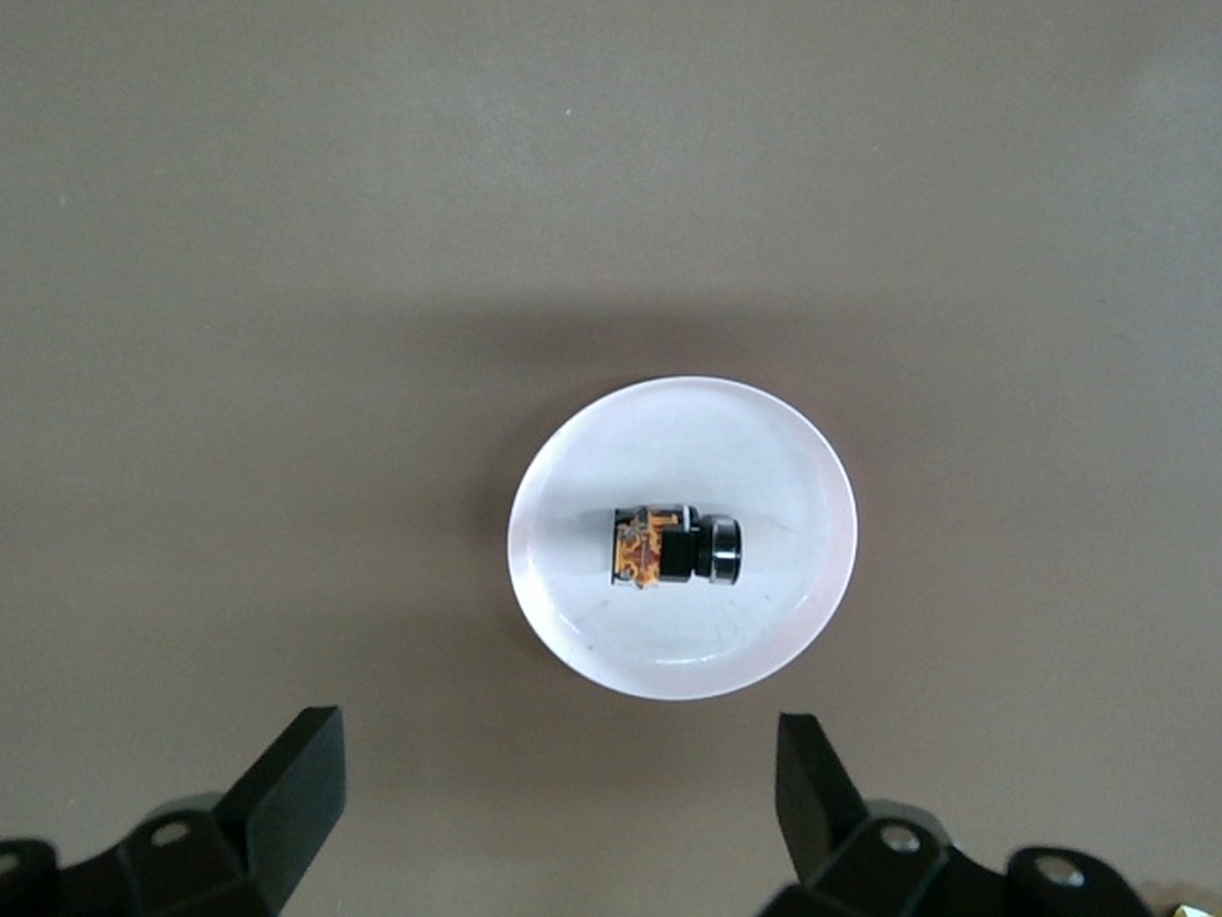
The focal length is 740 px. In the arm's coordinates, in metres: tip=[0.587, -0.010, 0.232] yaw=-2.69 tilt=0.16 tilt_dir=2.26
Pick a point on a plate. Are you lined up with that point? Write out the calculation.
Plate: at (594, 652)
Where the gripper would land: (573, 458)
Error right in the picture: about 0.009 m
Error up in the picture: about -0.113 m
Picture right, in the arm's axes = (cos(yaw), sin(yaw)) = (cos(-2.69), sin(-2.69)) = (-0.900, -0.436)
Picture up, in the arm's axes = (-sin(yaw), cos(yaw)) = (0.436, -0.900)
Move = error right * picture right + error up * picture up = 0.009 * (-0.900, -0.436) + (-0.113) * (0.436, -0.900) = (-0.057, 0.098) m
New position = tip + move = (0.587, -0.010) + (-0.057, 0.098) = (0.530, 0.088) m
Distance to move = sqrt((-0.057)^2 + 0.098^2) = 0.113 m
Lined up (within 0.02 m)? 0.113 >= 0.02, so no
